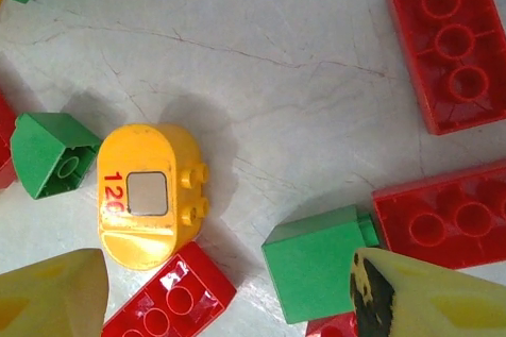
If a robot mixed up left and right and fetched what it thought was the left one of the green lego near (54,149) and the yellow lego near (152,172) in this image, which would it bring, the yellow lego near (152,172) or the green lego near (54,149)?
The yellow lego
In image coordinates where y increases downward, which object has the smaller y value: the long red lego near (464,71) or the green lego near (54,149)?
The long red lego
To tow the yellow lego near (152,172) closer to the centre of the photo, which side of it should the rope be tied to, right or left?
Right
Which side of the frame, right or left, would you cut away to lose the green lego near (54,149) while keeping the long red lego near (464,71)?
Left
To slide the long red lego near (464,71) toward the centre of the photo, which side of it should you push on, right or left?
Right
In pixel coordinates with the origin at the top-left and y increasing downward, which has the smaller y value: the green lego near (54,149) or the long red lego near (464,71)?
The long red lego
